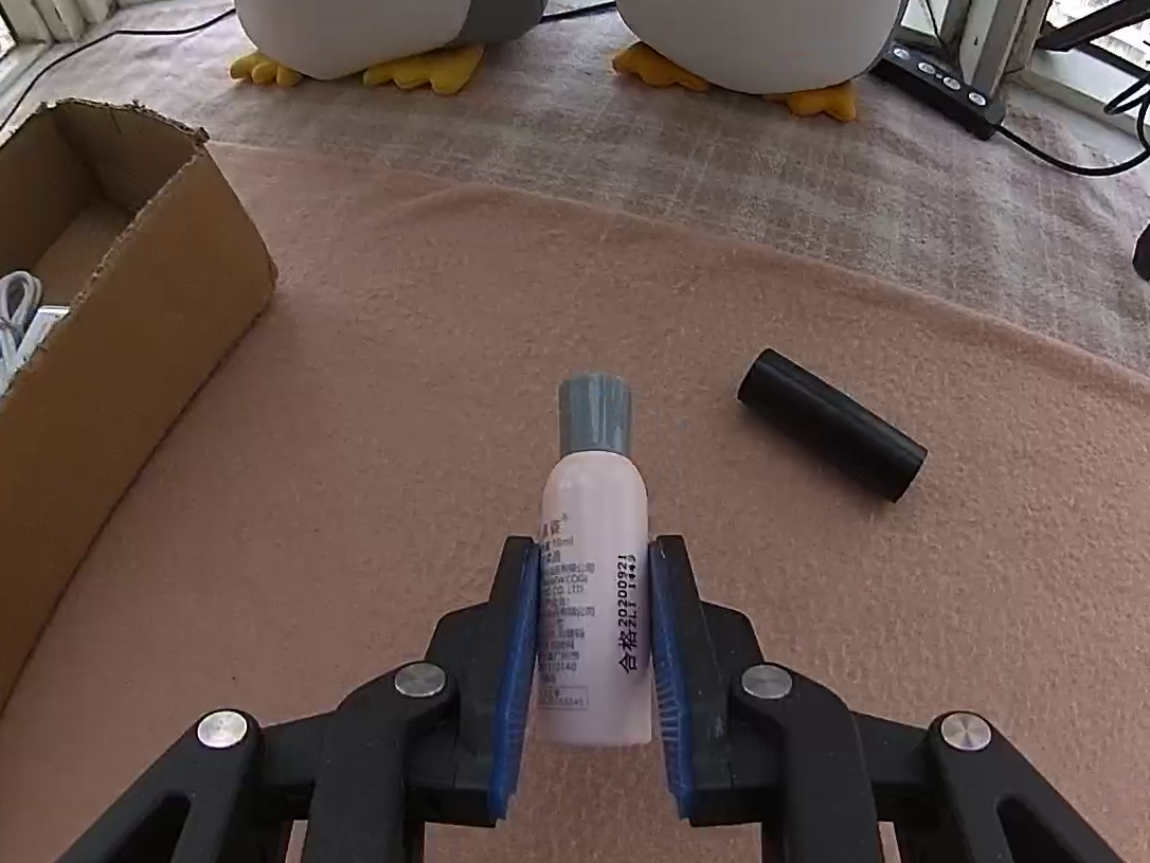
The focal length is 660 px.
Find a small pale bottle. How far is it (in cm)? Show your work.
Location: (594, 499)
Edges: (541, 560), (648, 560)
Size in pixels = 648 - 541 = 107 px
Physical size ≈ 1.8 cm
Depth = focal length × physical size / size in pixels = 660 × 1.8 / 107 = 11.1 cm
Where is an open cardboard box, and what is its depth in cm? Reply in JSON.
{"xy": [92, 329], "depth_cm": 13.6}
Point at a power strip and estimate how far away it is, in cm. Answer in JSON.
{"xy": [944, 74], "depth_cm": 24.8}
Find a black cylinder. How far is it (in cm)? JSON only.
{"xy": [829, 442], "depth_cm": 16.0}
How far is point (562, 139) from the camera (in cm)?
24.3
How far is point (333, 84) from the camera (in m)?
0.28
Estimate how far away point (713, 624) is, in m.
0.09
